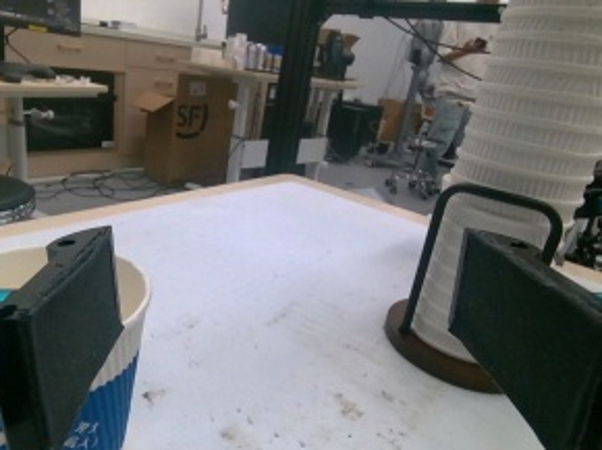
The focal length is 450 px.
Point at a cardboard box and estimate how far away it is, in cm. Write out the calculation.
Position in the image: (187, 117)
Edge pixels: (185, 75), (185, 181)
Apparent size = 181 - 75 = 106 px
Real size: about 60.0 cm
Depth = focal length * real size / apparent size = 450 * 60.0 / 106 = 254.7 cm
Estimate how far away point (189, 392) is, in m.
0.261
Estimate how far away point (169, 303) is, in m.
0.345
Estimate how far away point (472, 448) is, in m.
0.248
